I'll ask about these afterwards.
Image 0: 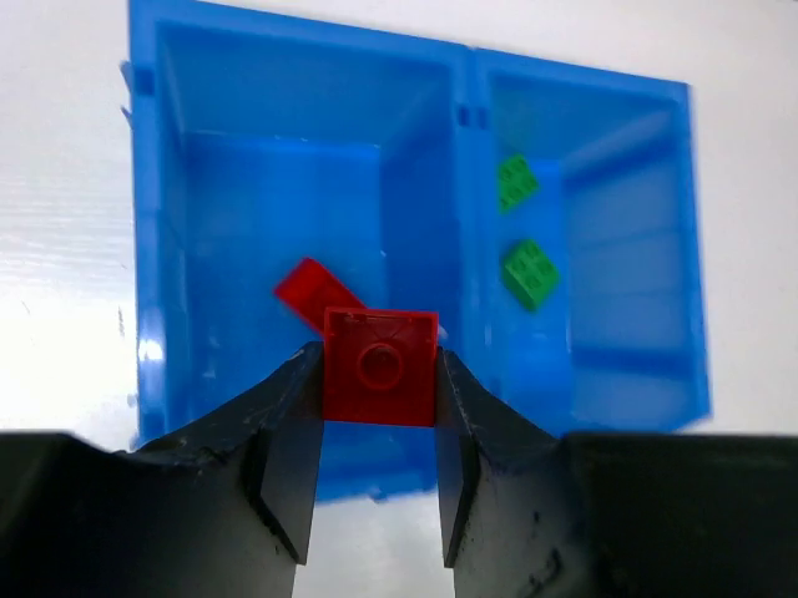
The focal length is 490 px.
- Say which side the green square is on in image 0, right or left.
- Right.
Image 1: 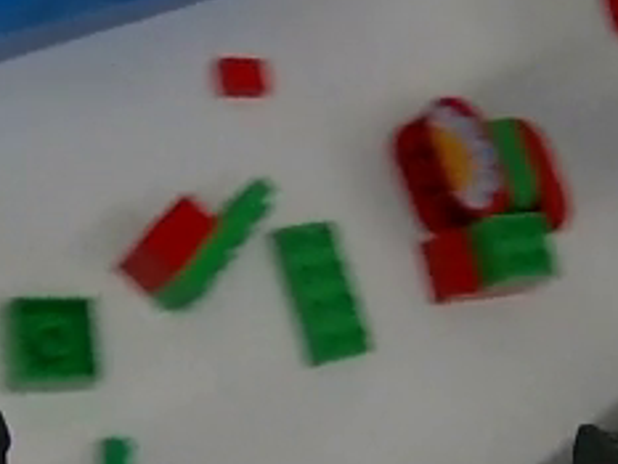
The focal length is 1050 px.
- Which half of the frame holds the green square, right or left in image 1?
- Left.
